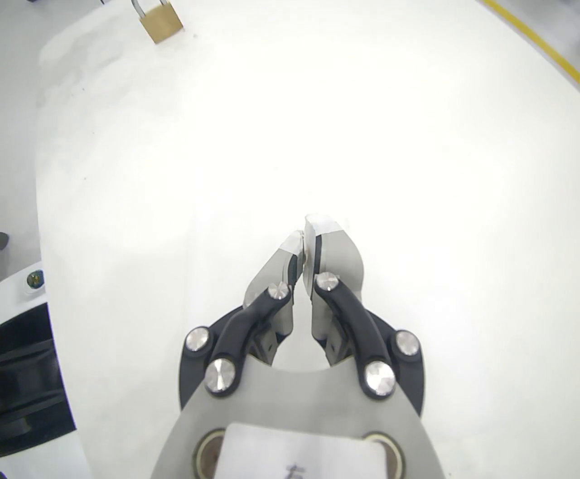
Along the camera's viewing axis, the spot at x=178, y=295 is 0.17 meters out.
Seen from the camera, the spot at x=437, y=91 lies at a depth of 0.20 meters.
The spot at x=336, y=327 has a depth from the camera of 0.08 meters.
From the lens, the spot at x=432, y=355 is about 0.14 meters away.
